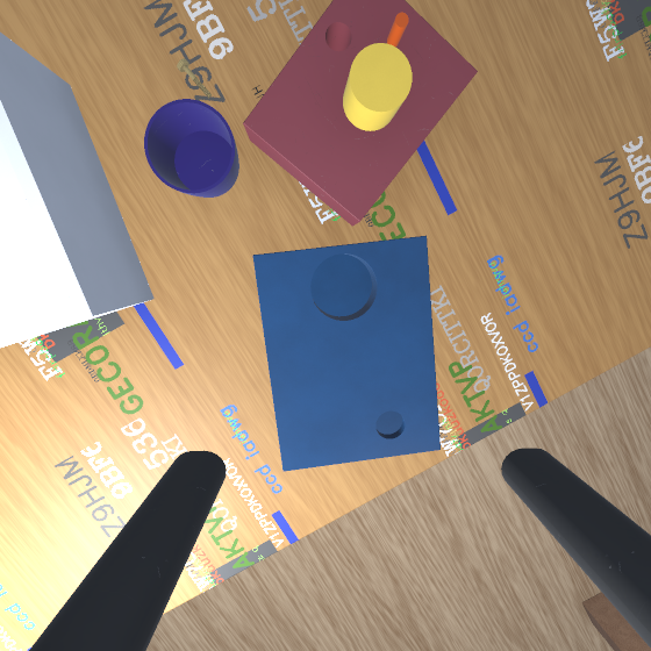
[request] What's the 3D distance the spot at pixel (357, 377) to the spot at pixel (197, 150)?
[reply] ~226 millimeters.
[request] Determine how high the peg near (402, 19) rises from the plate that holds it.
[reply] ~26 millimeters.
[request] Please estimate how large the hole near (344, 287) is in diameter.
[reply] ~49 millimeters.
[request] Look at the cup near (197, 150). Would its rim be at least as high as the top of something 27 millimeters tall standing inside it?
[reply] Yes.
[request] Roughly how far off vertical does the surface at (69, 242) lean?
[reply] ~0 deg.
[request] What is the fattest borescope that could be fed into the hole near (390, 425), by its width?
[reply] ~23 millimeters.
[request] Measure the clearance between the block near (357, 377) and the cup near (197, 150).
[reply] ~55 millimeters.
